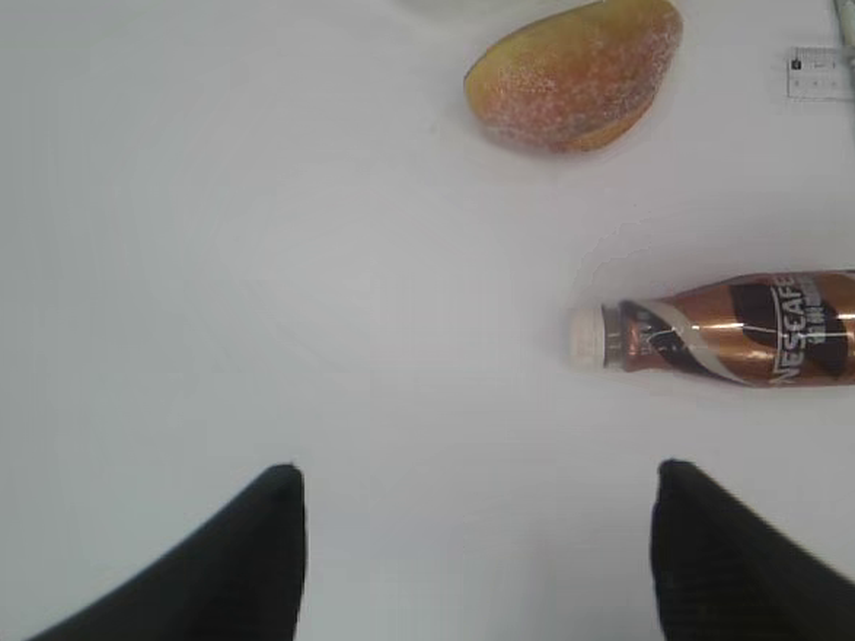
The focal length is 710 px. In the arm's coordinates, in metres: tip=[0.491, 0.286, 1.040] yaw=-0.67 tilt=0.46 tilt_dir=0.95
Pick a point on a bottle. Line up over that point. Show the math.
Bottle: at (794, 328)
Spot straight below the gripper: (484, 429)
Error right in the image ≈ 0.145 m
Error up in the image ≈ 0.051 m
Image right, in the arm's axes = (cos(yaw), sin(yaw)) = (cos(-0.67), sin(-0.67)) = (0.784, -0.621)
Image up, in the arm's axes = (-sin(yaw), cos(yaw)) = (0.621, 0.784)
Move = error right * image right + error up * image up = 0.145 * (0.784, -0.621) + 0.051 * (0.621, 0.784) = (0.145, -0.050) m
New position = tip + move = (0.491, 0.286) + (0.145, -0.050) = (0.636, 0.236) m
Length of the move = sqrt(0.145^2 + (-0.050)^2) = 0.153 m
Lined up to begin with (within 0.02 m)? 0.153 >= 0.02, so no
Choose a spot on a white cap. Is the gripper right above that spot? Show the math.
White cap: at (587, 327)
Spot straight below the gripper: (484, 429)
Error right in the image ≈ 0.052 m
Error up in the image ≈ 0.054 m
Image right, in the arm's axes = (cos(yaw), sin(yaw)) = (cos(-0.67), sin(-0.67)) = (0.784, -0.621)
Image up, in the arm's axes = (-sin(yaw), cos(yaw)) = (0.621, 0.784)
Move = error right * image right + error up * image up = 0.052 * (0.784, -0.621) + 0.054 * (0.621, 0.784) = (0.074, 0.010) m
New position = tip + move = (0.491, 0.286) + (0.074, 0.010) = (0.565, 0.296) m
Length of the move = sqrt(0.074^2 + 0.010^2) = 0.075 m
Lined up (within 0.02 m)? 0.075 >= 0.02, so no
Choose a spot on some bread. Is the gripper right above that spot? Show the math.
Bread: at (574, 79)
Spot straight below the gripper: (484, 429)
Error right in the image ≈ 0.043 m
Error up in the image ≈ 0.170 m
Image right, in the arm's axes = (cos(yaw), sin(yaw)) = (cos(-0.67), sin(-0.67)) = (0.784, -0.621)
Image up, in the arm's axes = (-sin(yaw), cos(yaw)) = (0.621, 0.784)
Move = error right * image right + error up * image up = 0.043 * (0.784, -0.621) + 0.170 * (0.621, 0.784) = (0.139, 0.107) m
New position = tip + move = (0.491, 0.286) + (0.139, 0.107) = (0.630, 0.393) m
Length of the move = sqrt(0.139^2 + 0.107^2) = 0.175 m
Lined up (within 0.02 m)? 0.175 >= 0.02, so no
